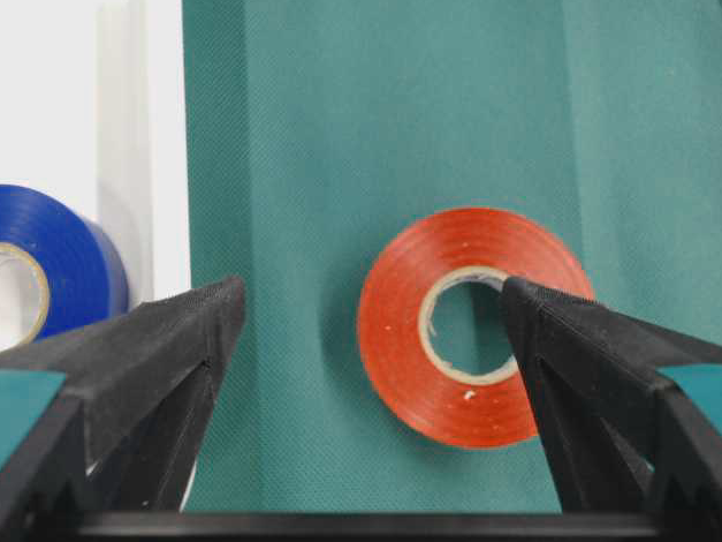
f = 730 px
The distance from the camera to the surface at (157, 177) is 211 millimeters.
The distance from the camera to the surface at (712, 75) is 259 millimeters.
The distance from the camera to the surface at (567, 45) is 261 millimeters.
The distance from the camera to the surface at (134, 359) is 108 millimeters.
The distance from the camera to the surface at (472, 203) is 252 millimeters.
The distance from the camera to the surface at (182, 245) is 209 millimeters.
